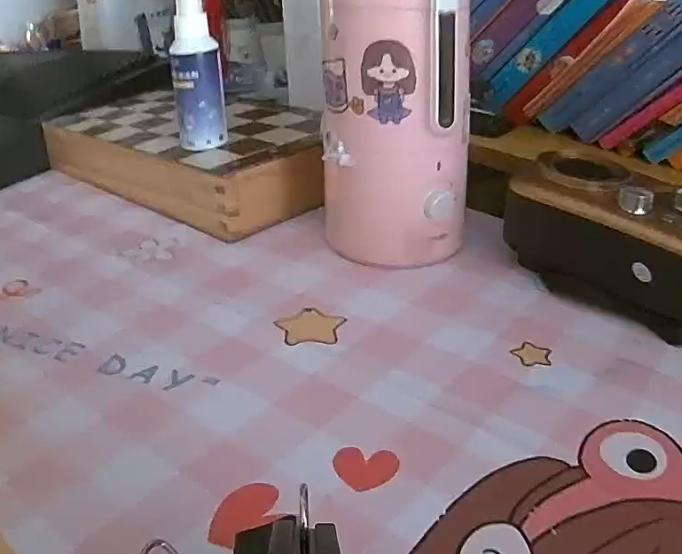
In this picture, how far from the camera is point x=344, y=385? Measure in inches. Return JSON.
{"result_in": 11.4}
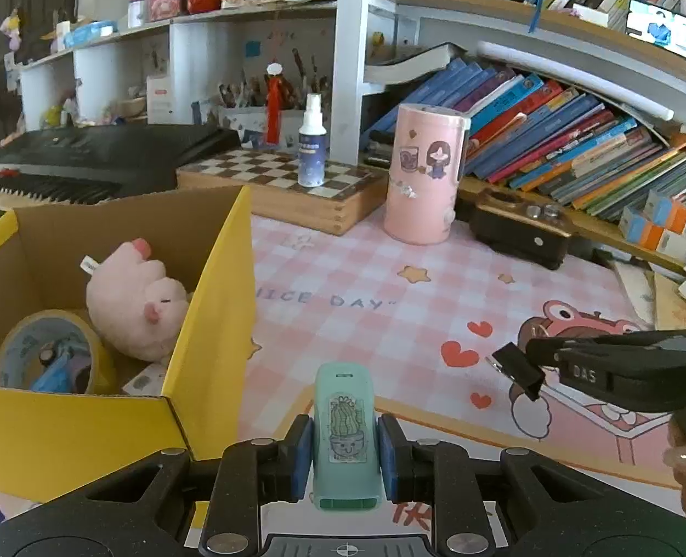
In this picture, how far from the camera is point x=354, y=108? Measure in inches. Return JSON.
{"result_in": 22.2}
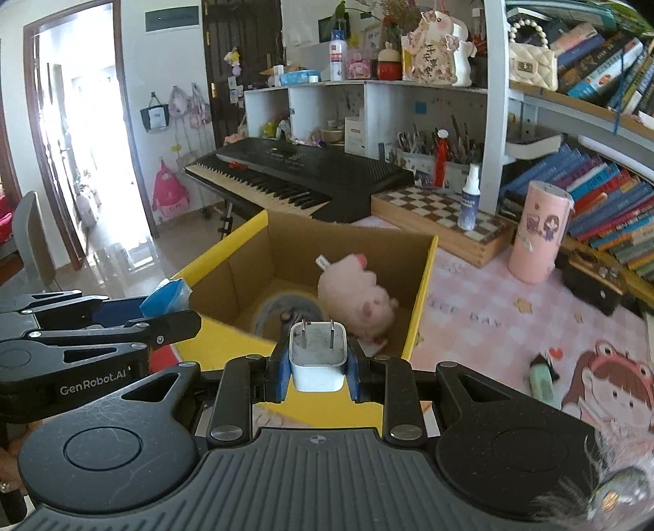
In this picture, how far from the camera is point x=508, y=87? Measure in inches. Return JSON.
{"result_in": 16.5}
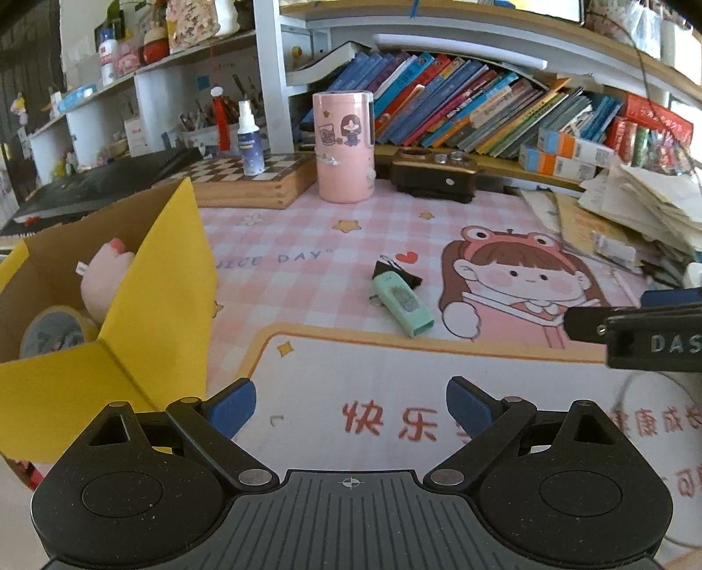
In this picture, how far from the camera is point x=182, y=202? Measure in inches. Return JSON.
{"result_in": 9.4}
